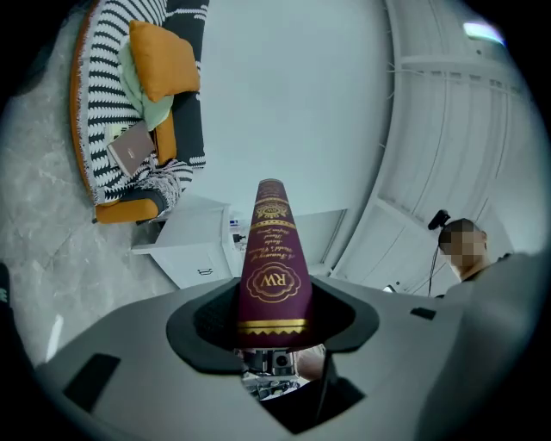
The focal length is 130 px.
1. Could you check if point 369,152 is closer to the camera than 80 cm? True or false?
False
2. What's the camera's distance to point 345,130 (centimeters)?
111.4 cm
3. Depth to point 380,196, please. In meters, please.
1.553 m
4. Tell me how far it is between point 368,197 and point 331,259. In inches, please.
57.0 in
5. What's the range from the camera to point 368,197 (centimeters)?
178.6 cm
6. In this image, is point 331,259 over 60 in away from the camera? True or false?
True
